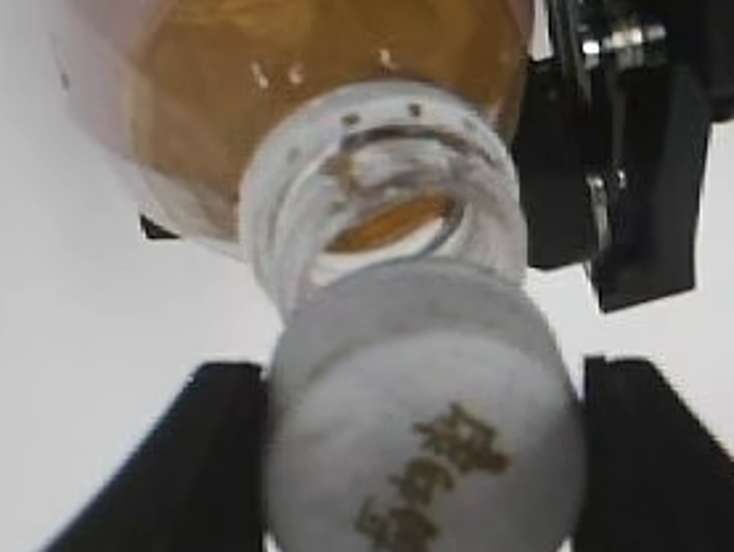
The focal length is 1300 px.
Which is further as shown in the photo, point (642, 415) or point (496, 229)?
point (496, 229)

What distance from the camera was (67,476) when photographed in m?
0.408

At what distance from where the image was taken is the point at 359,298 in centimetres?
11.6

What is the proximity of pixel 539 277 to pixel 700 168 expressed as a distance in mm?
208

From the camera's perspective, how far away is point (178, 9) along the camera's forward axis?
15.1 cm

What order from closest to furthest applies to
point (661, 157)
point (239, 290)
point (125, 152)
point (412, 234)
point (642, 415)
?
point (642, 415), point (412, 234), point (125, 152), point (661, 157), point (239, 290)

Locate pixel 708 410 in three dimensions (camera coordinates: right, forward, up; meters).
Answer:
(0.124, 0.470, -0.049)

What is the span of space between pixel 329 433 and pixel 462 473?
0.039 ft

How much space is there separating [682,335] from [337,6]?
1.058ft

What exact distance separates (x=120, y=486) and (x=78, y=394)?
0.305 metres

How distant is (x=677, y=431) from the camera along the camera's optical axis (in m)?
0.103

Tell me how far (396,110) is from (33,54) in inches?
8.64

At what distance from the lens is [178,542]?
89mm

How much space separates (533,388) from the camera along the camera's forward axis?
11.1 centimetres

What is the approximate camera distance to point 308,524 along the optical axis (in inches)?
4.49

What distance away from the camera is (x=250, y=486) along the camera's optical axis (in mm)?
108

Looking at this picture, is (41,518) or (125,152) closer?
(125,152)

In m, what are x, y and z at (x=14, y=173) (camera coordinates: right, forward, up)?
(-0.093, 0.349, 0.027)

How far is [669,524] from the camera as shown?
90 millimetres

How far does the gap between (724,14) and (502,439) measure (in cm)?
7.3

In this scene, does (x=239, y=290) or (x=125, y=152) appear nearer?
(x=125, y=152)

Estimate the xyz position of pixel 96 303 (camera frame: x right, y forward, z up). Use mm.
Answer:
(-77, 377, -8)

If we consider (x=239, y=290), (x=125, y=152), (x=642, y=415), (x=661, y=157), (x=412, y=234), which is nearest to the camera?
(x=642, y=415)
